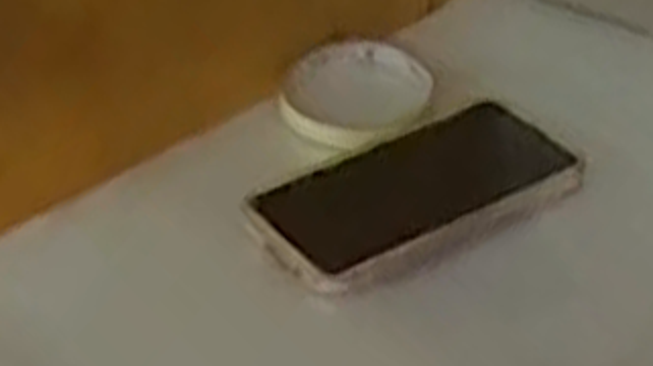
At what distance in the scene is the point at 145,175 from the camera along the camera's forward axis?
2.377 ft

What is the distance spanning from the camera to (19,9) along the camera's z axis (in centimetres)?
64.7

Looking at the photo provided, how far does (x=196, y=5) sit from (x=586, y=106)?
0.20 meters

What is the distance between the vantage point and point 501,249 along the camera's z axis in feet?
2.20

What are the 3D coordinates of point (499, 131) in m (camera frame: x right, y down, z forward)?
(0.087, -0.026, 0.734)

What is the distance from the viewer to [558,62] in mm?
771

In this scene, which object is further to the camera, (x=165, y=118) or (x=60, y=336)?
(x=165, y=118)

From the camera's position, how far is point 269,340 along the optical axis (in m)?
0.61

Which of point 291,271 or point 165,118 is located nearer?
point 291,271

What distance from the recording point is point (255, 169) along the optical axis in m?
0.72

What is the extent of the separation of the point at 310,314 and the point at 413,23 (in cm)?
26.0

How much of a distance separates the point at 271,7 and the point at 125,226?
15.0cm

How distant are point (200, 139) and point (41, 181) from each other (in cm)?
8.7

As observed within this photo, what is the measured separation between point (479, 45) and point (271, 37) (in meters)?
0.11

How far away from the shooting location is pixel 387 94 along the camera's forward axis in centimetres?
77.4

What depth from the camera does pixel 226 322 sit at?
0.62 m

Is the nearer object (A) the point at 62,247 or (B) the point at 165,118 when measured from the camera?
(A) the point at 62,247

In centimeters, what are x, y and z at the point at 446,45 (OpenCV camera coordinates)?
(6.5, -7.5, 79.5)

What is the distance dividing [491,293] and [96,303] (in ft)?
0.56

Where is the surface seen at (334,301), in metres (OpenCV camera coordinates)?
(0.004, 0.051, 0.635)

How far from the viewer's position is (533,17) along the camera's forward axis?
0.80 meters
